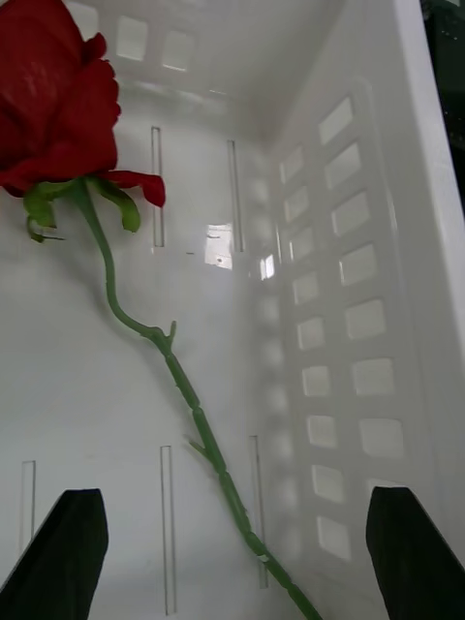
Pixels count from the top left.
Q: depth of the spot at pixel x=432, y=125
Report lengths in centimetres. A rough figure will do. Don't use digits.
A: fifteen centimetres
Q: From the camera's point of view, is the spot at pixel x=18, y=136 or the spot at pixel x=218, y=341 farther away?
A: the spot at pixel x=218, y=341
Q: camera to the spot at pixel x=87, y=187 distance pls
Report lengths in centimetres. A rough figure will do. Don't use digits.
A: twenty centimetres
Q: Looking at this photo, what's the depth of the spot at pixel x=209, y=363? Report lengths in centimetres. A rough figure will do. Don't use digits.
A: twenty centimetres
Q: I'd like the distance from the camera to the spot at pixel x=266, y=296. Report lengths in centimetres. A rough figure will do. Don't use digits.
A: twenty-two centimetres
